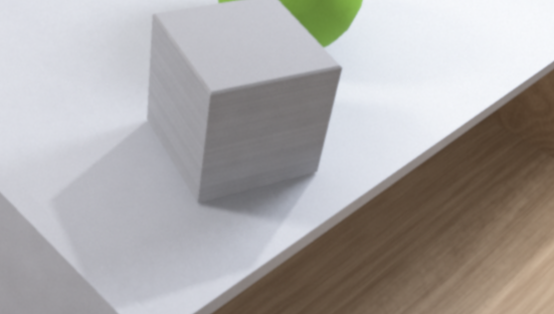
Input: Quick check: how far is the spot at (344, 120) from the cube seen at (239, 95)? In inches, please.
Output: roughly 4.0 in
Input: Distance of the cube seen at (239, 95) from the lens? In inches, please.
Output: roughly 12.1 in
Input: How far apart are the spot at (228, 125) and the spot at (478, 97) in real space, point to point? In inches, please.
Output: roughly 6.8 in
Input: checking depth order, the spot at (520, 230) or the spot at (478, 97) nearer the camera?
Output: the spot at (478, 97)
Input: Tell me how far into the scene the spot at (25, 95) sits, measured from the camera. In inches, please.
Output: roughly 14.8 in
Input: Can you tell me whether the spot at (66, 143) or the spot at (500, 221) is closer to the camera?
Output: the spot at (66, 143)
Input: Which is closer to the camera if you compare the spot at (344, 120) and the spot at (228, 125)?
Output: the spot at (228, 125)
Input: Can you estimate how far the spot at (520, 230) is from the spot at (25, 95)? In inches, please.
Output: roughly 13.3 in
